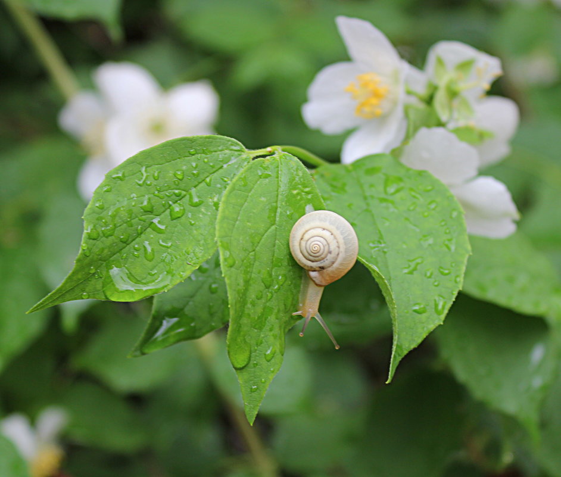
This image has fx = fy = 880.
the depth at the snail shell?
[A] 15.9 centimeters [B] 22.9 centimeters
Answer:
[A]
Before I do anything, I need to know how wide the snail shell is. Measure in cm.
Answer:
1.3 centimeters
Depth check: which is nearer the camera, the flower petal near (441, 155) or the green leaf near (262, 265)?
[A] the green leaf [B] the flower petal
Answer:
[A]
